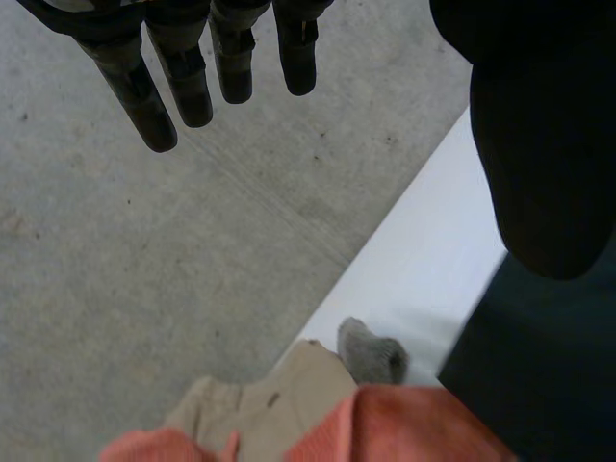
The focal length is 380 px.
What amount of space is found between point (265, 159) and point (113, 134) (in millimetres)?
218

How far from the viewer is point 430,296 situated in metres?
0.353

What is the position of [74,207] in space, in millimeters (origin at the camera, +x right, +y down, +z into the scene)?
(-322, -37, 515)

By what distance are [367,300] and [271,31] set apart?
1.459ft

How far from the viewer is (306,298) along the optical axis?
1.959ft

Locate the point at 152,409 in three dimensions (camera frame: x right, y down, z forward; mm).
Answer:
(-222, 249, 533)

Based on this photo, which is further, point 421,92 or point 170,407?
point 421,92

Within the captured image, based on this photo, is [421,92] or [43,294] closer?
[43,294]

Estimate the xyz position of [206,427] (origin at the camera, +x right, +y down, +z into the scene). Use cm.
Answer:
(-10.9, 20.5, 39.7)

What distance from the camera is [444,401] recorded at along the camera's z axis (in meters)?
0.235

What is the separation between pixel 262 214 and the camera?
58.4 cm

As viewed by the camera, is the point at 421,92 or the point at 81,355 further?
the point at 421,92

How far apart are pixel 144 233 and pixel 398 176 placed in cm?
41.5

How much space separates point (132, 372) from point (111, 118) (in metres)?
0.359

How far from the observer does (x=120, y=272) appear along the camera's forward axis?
528 mm

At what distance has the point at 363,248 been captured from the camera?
0.618 metres

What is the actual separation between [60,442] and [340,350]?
1.434ft

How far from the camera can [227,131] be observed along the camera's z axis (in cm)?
57.4

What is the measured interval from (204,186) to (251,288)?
6.64 inches

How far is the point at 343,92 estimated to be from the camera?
0.625 metres

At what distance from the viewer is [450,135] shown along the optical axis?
2.122 ft
